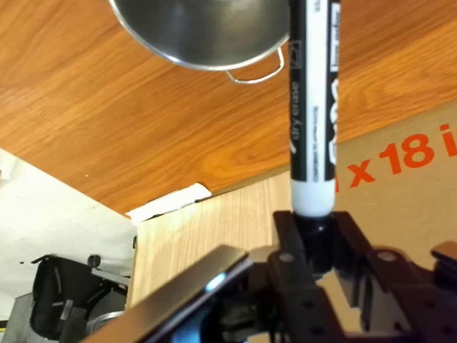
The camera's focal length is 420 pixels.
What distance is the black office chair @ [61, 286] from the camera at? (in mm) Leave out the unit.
2487

